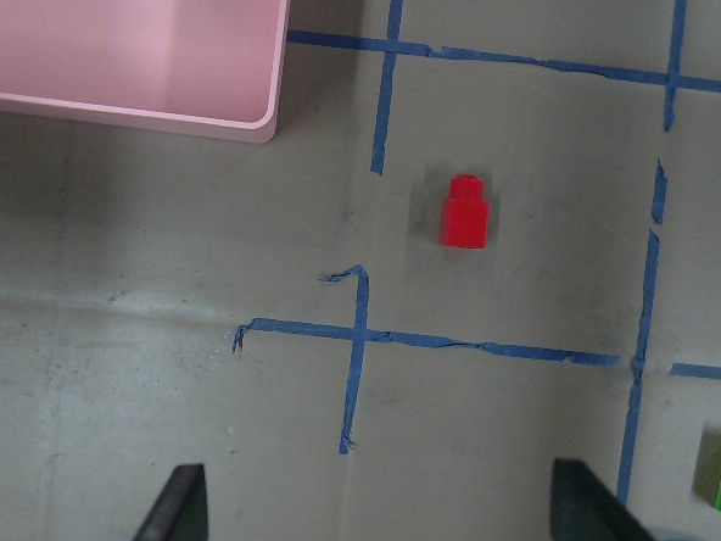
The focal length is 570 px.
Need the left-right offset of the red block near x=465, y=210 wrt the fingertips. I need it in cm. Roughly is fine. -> right: 9 cm
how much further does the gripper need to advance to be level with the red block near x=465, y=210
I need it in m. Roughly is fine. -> ~0.29 m
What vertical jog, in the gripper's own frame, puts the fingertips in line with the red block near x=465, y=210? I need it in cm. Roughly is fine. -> up: 7 cm
